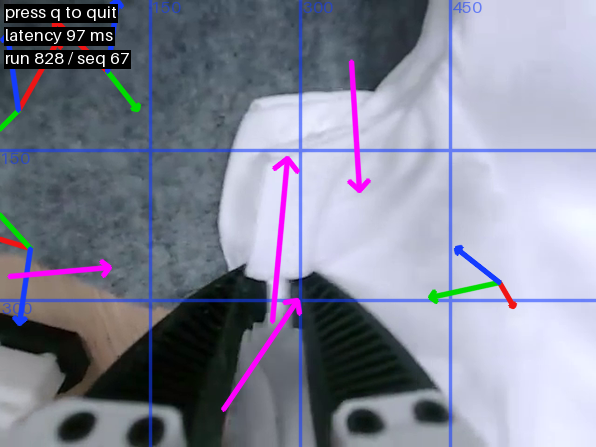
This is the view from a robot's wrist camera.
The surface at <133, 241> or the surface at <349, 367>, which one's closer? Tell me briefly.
Looks like the surface at <349, 367>.
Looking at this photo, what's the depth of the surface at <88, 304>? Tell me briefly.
About 13.0 centimetres.
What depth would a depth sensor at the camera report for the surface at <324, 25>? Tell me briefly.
Roughly 10.1 centimetres from the viewpoint.
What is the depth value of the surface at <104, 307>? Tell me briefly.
13.1 centimetres or so.
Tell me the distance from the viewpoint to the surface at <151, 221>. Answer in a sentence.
I'd estimate 12.1 centimetres.
